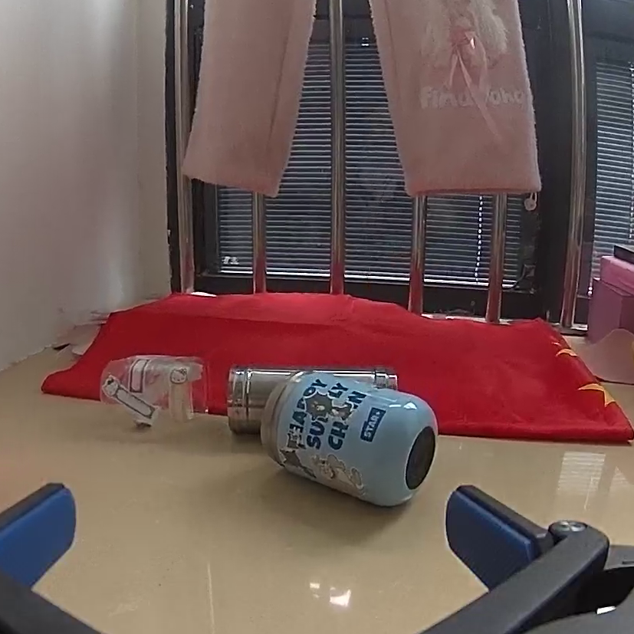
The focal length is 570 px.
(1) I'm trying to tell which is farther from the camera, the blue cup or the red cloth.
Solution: The red cloth.
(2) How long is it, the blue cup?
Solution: 12.9cm.
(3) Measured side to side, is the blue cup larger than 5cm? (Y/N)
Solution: Y.
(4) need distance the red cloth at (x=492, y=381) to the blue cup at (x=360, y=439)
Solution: 31.9cm.
